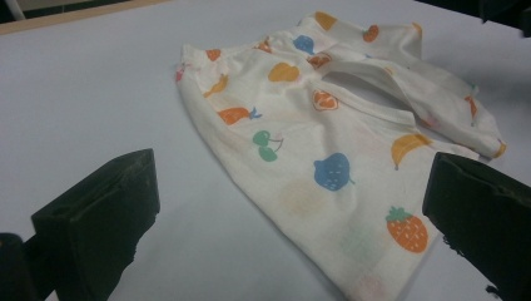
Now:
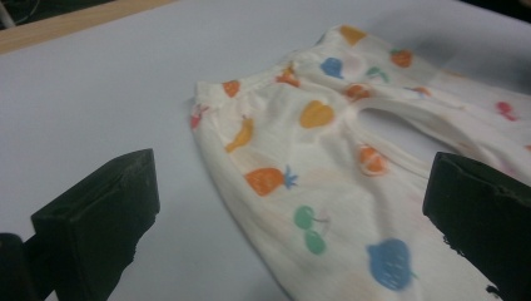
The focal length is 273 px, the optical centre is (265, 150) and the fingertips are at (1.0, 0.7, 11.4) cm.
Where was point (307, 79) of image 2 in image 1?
[279, 48]
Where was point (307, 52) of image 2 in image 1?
[282, 30]
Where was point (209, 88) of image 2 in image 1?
[194, 51]
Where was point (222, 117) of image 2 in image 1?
[203, 74]
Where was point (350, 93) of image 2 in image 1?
[315, 61]
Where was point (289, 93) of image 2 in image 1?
[261, 55]
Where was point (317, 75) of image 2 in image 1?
[289, 47]
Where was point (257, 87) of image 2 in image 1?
[235, 54]
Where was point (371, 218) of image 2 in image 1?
[320, 142]
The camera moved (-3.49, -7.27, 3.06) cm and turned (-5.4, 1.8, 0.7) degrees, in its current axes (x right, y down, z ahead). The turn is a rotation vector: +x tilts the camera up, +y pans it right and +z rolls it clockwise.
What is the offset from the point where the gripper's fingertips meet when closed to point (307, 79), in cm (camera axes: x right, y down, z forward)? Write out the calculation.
In image 1: (279, 48)
Lens distortion: small
With the camera's turn undone = (279, 48) rotated by (5.4, -1.8, -0.7) degrees = (269, 18)
Shift in y = 18 - 79 = -61 px
Pixels from centre = 18 - 150 = -132 px
Depth = (focal length × move down - pixels from centre × move ahead) / shift = (273 × (-7.27) - (-132) × 3.06) / (-61) = (-1984.71 - (-403.92)) / (-61) = -1580.79 / (-61) = 25.9 cm
Right of the camera = (x - centre x) × depth / focal length = (307 - 265) × 25.9 / 273 = 4.0 cm
Down from the camera = (y - centre y) × depth / focal length = (79 - 150) × 25.9 / 273 = -6.7 cm
From the fingertips = (right, down, depth) - fingertips = (4.0, -6.7, 25.9) - (1.0, 0.7, 11.4) = (3.0, -7.4, 14.5) cm
Between the fingers? no
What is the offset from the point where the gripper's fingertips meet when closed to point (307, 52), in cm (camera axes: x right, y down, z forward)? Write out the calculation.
In image 1: (282, 30)
Lens distortion: small
With the camera's turn undone = (282, 30) rotated by (5.4, -1.8, -0.7) degrees = (272, -2)
Shift in y = -2 - 52 = -54 px
Pixels from centre = -2 - 150 = -152 px
Depth = (focal length × move down - pixels from centre × move ahead) / shift = (273 × (-7.27) - (-152) × 3.06) / (-54) = (-1984.71 - (-465.12)) / (-54) = -1519.59 / (-54) = 28.1 cm
Right of the camera = (x - centre x) × depth / focal length = (307 - 265) × 28.1 / 273 = 4.3 cm
Down from the camera = (y - centre y) × depth / focal length = (52 - 150) × 28.1 / 273 = -10.1 cm
From the fingertips = (right, down, depth) - fingertips = (4.3, -10.1, 28.1) - (1.0, 0.7, 11.4) = (3.3, -10.8, 16.7) cm
Between the fingers? no
